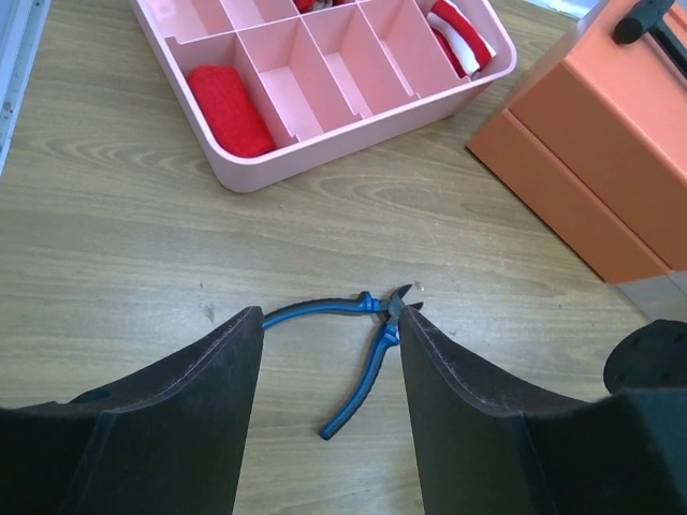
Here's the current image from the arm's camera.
Question: How far does the pink tray near <351, 75> sit from the gripper fingertips (centimetres)?
Answer: 35.8

Question: From the wrist camera view, how far is the blue pliers near <366, 305> from the fingertips (centimetres)?
Answer: 21.9

Question: From the fingertips, how far forward (along the gripper axis) is the orange box near <585, 140> (centimetres)?
Answer: 23.5

Question: Left or right: which way must the jaws travel to line up with the orange box near <585, 140>?
Answer: right

Question: You're trying to reach the hammer near <645, 16>. Move left or right?
Answer: right

